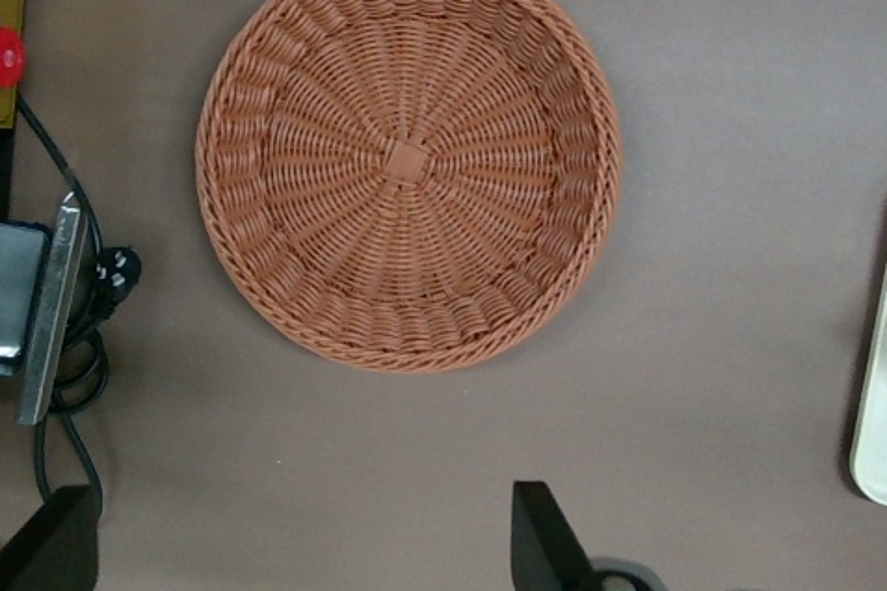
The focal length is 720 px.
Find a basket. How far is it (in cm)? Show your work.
Pixel: (406, 155)
Edges: (196, 159), (620, 159)
Apparent size = 620 - 196 = 424 px
True size ≈ 29.2 cm
Depth = focal length · true size / apparent size = 720 · 29.2 / 424 = 49.6 cm
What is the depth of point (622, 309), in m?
0.56
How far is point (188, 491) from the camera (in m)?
0.57
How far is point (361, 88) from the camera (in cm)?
53.4
